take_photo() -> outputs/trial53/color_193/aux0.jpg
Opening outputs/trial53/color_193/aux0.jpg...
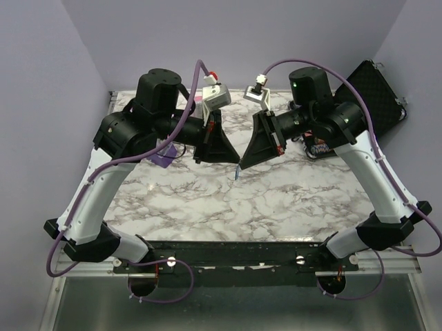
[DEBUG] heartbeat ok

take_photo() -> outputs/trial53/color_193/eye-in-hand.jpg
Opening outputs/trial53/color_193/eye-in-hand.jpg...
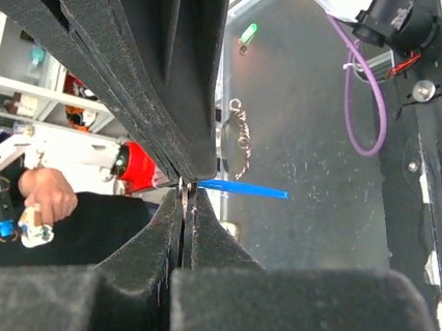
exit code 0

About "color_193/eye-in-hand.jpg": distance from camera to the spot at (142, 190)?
About 1.118 m from the camera.

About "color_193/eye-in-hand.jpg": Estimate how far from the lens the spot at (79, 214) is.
1.034 m from the camera.

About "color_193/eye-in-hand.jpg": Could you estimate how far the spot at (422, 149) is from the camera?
I'd say 0.535 m.

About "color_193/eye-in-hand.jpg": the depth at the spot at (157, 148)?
The spot at (157, 148) sits about 0.127 m away.

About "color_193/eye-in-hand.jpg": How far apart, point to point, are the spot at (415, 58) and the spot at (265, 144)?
Just about 0.319 m.

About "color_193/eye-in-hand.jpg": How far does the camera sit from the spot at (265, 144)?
It's about 0.794 m away.

